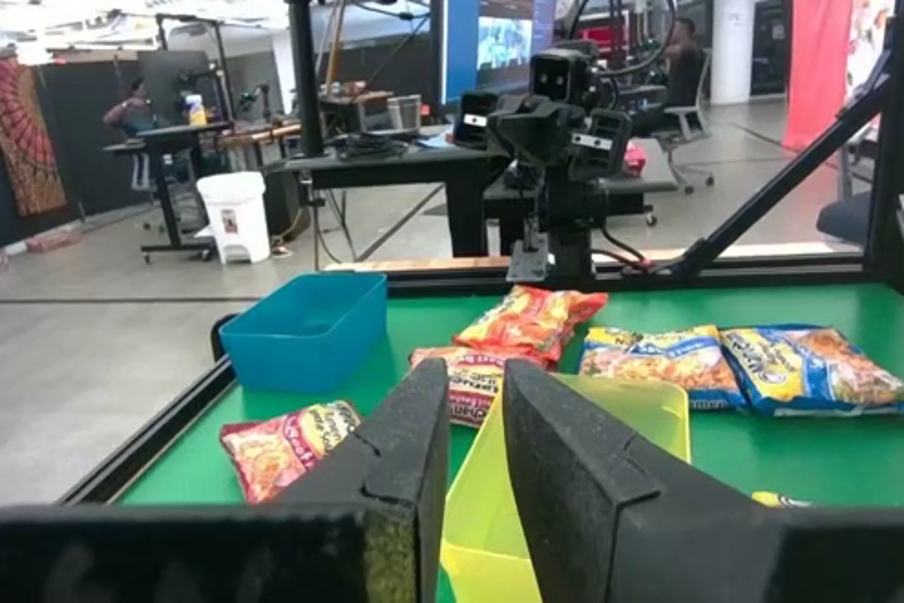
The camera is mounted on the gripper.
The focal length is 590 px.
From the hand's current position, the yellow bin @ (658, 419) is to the right.
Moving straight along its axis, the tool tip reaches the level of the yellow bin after 263 millimetres.
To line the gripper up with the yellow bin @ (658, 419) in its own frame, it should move 156 millimetres to the right and 180 millimetres down.
